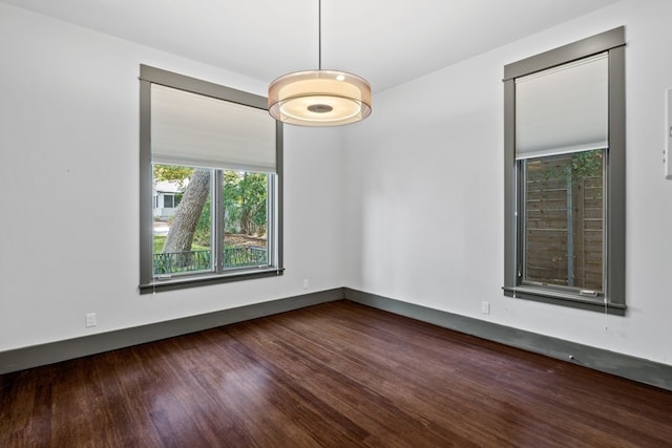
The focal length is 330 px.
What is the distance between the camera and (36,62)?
9.37ft

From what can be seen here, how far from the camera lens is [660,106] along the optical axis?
253cm

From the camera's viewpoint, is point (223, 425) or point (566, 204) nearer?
point (223, 425)

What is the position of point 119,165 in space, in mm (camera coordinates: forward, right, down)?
(3266, -2140, -580)

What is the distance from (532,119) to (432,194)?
1292mm

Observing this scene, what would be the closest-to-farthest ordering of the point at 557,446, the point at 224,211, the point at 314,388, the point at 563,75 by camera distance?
1. the point at 557,446
2. the point at 314,388
3. the point at 563,75
4. the point at 224,211

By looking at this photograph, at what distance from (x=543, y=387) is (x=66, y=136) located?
4.53 meters

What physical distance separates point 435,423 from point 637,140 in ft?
8.78

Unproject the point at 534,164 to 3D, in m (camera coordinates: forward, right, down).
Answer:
(3.31, 1.99, -0.60)

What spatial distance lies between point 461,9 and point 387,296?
132 inches

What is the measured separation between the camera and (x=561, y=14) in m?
2.86

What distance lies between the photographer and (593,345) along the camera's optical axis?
283 cm

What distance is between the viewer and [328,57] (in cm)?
366

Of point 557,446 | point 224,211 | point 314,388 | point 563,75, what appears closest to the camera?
point 557,446

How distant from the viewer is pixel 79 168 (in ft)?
10.0

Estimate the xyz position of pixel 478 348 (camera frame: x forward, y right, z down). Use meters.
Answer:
(3.28, 1.41, 1.24)

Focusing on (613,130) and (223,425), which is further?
(613,130)

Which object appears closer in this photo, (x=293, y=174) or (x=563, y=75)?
(x=563, y=75)

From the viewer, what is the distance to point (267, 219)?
4.55 m

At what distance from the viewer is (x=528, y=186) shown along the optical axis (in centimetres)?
336

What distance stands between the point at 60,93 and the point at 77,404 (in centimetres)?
260

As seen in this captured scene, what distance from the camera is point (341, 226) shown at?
17.1ft

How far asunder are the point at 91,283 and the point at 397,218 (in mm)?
3454
